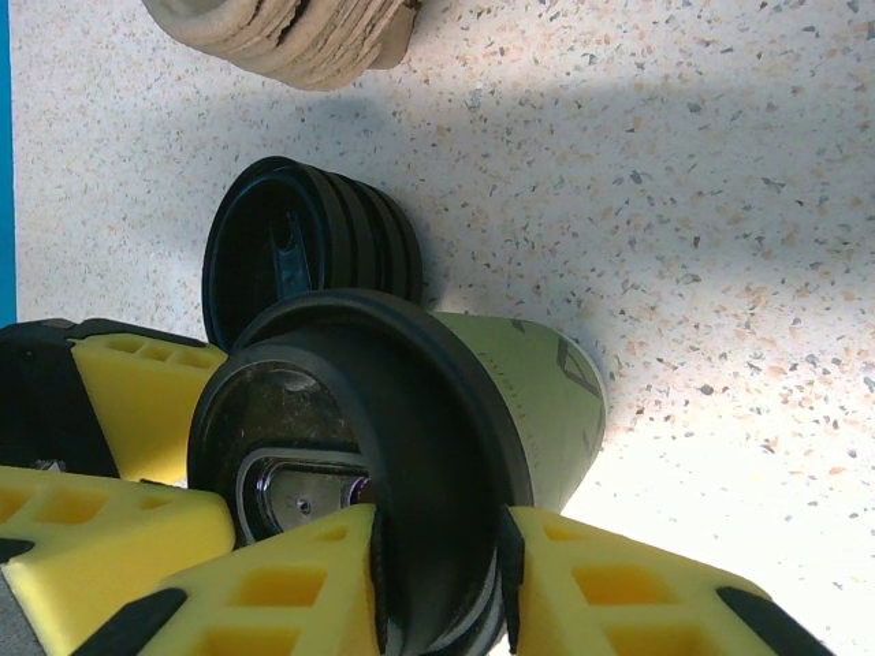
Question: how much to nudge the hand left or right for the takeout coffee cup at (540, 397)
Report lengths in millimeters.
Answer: Right: 22 mm

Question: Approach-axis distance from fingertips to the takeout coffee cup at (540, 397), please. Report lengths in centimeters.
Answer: 3.6 cm

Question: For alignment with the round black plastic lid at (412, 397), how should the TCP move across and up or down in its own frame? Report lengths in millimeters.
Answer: Left: 6 mm and up: 20 mm

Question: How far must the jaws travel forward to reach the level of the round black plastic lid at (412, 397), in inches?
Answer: 0.5 in

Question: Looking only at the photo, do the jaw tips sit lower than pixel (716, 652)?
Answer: No

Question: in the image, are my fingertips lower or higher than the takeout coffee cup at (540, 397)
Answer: Lower

